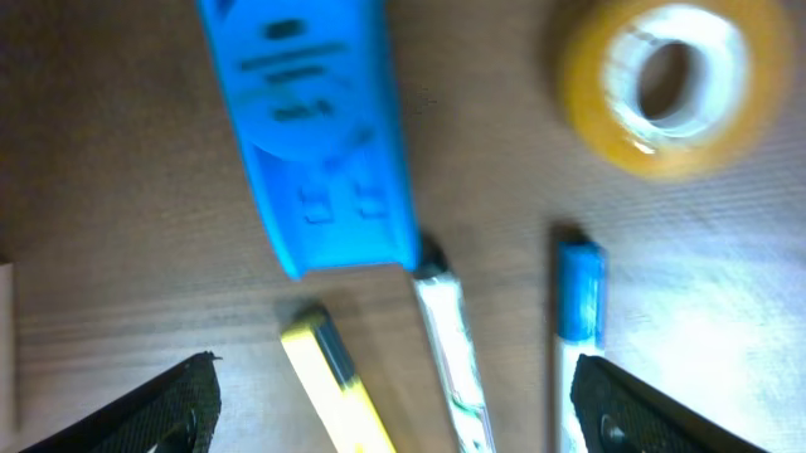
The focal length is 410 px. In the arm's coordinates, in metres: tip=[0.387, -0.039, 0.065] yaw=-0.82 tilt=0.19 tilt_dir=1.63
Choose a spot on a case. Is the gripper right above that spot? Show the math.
Case: at (315, 139)
Spot straight below the gripper: (426, 262)
Offset right in the image ≈ -0.035 m
Offset up in the image ≈ 0.049 m
Image right, in the arm's axes = (cos(yaw), sin(yaw)) = (cos(-0.82), sin(-0.82)) = (0.682, -0.731)
Image up, in the arm's axes = (-sin(yaw), cos(yaw)) = (0.731, 0.682)
Move = offset right · image right + offset up · image up = -0.035 · (0.682, -0.731) + 0.049 · (0.731, 0.682) = (0.012, 0.059) m
Goal = tip + move = (0.387, -0.039) + (0.012, 0.059) = (0.399, 0.020) m
Length of the move = √(0.012² + 0.059²) = 0.060 m
Lined up (within 0.02 m)? 0.060 ≥ 0.02, so no
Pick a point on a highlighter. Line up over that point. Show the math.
Highlighter: at (335, 385)
Spot straight below the gripper: (426, 262)
Offset right in the image ≈ -0.037 m
Offset up in the image ≈ -0.057 m
Image right, in the arm's axes = (cos(yaw), sin(yaw)) = (cos(-0.82), sin(-0.82)) = (0.682, -0.731)
Image up, in the arm's axes = (-sin(yaw), cos(yaw)) = (0.731, 0.682)
Move = offset right · image right + offset up · image up = -0.037 · (0.682, -0.731) + (-0.057) · (0.731, 0.682) = (-0.067, -0.012) m
Goal = tip + move = (0.387, -0.039) + (-0.067, -0.012) = (0.320, -0.051) m
Length of the move = √((-0.067)² + (-0.012)²) = 0.068 m
Lined up to begin with (within 0.02 m)? 0.068 ≥ 0.02, so no
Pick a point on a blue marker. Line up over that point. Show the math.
Blue marker: at (578, 329)
Spot straight below the gripper: (426, 262)
Offset right in the image ≈ 0.058 m
Offset up in the image ≈ -0.020 m
Image right, in the arm's axes = (cos(yaw), sin(yaw)) = (cos(-0.82), sin(-0.82)) = (0.682, -0.731)
Image up, in the arm's axes = (-sin(yaw), cos(yaw)) = (0.731, 0.682)
Move = offset right · image right + offset up · image up = 0.058 · (0.682, -0.731) + (-0.020) · (0.731, 0.682) = (0.025, -0.056) m
Goal = tip + move = (0.387, -0.039) + (0.025, -0.056) = (0.412, -0.095) m
Length of the move = √(0.025² + (-0.056)²) = 0.061 m
Lined up to begin with (within 0.02 m)? 0.061 ≥ 0.02, so no
